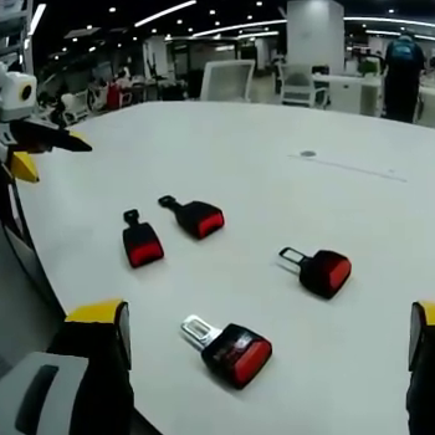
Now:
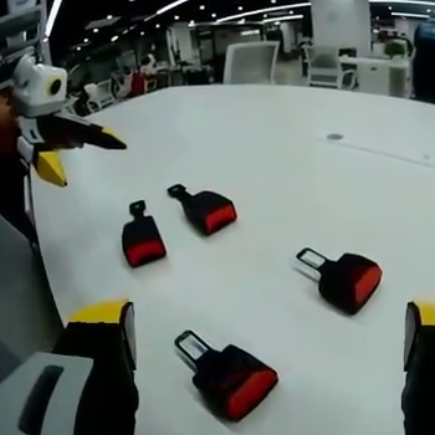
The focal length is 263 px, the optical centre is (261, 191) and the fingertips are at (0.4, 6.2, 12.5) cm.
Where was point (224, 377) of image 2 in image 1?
[228, 349]
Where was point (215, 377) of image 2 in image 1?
[221, 349]
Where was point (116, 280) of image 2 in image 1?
[118, 280]
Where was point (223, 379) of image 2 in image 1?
[228, 351]
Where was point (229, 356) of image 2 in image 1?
[230, 332]
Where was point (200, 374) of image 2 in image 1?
[207, 350]
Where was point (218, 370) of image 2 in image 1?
[222, 345]
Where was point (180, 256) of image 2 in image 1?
[175, 258]
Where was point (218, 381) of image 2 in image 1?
[224, 353]
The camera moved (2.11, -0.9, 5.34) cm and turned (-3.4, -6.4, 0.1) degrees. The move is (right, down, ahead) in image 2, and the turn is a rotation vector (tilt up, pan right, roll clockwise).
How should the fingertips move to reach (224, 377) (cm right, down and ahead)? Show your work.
In image 1: (228, 349)
Lens distortion: too large to triangulate
Depth by eye: about 15.3 cm
Right of the camera: about -2.7 cm
Down from the camera: about 13.3 cm
From the fingertips = (right, down, depth) - fingertips = (-2.7, 13.3, 15.3) - (0.4, 6.2, 12.5) = (-3.1, 7.1, 2.8) cm
Is that point where the fingertips would close? no
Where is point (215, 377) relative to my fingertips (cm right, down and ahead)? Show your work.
In image 1: (221, 349)
Lens distortion: too large to triangulate
Depth by eye: about 15.3 cm
Right of the camera: about -3.3 cm
Down from the camera: about 13.4 cm
From the fingertips = (right, down, depth) - fingertips = (-3.3, 13.4, 15.3) - (0.4, 6.2, 12.5) = (-3.7, 7.2, 2.8) cm
Is that point where the fingertips would close? no
